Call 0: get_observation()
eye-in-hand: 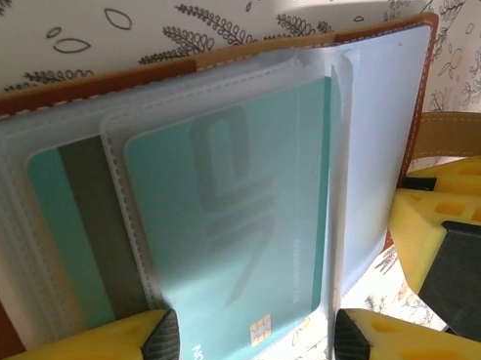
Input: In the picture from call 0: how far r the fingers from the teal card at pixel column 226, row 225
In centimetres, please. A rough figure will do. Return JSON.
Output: {"estimate_cm": 3}
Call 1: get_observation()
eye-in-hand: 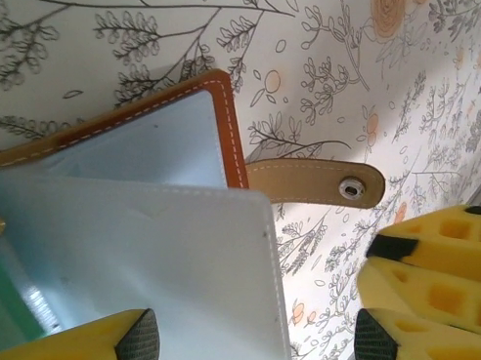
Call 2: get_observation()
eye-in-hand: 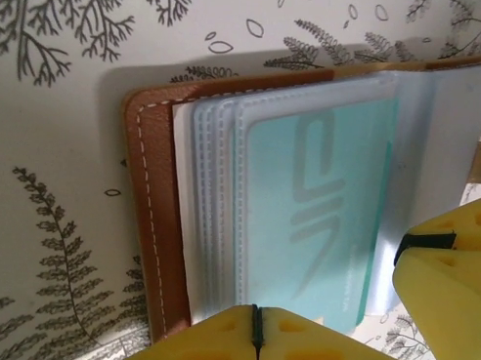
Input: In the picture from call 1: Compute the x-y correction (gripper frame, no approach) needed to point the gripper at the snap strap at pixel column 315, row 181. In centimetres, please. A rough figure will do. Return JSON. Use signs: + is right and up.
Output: {"right_cm": 2, "up_cm": 1}
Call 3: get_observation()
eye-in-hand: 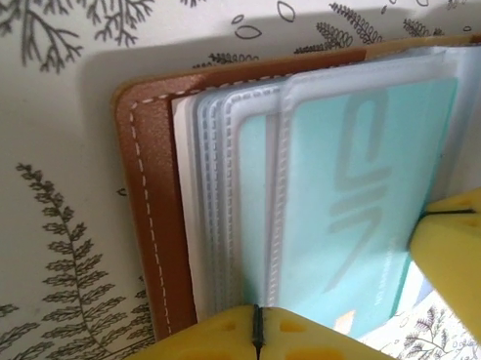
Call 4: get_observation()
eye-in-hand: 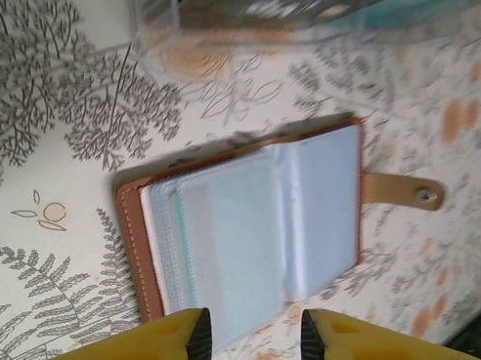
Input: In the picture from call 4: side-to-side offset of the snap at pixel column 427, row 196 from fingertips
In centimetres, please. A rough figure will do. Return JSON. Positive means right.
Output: {"right_cm": 11}
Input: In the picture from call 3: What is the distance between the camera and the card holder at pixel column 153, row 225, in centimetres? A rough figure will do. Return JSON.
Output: {"estimate_cm": 7}
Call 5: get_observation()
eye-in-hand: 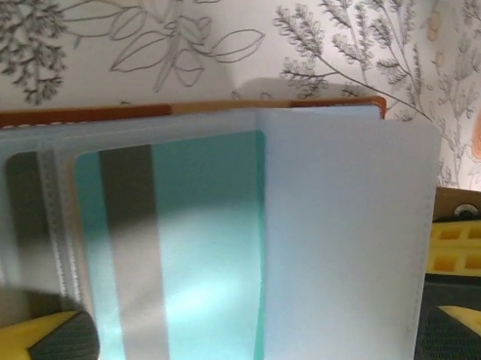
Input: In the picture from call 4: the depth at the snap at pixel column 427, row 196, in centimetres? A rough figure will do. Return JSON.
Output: {"estimate_cm": 24}
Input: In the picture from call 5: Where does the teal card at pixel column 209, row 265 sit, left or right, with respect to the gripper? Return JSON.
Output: {"estimate": "left"}
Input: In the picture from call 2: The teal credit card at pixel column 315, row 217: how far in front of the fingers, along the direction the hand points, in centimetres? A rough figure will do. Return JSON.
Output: {"estimate_cm": 2}
